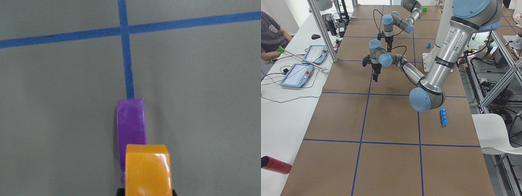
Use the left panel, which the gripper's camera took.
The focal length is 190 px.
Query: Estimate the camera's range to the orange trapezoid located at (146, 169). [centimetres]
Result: 13.7 cm
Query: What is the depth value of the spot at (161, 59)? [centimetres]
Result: 23.2 cm
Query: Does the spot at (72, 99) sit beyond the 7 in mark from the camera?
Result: yep
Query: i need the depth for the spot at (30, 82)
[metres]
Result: 0.246 m
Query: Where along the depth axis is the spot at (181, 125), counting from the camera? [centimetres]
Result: 23.5 cm
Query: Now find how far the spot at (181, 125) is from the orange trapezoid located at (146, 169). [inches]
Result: 4.4 in
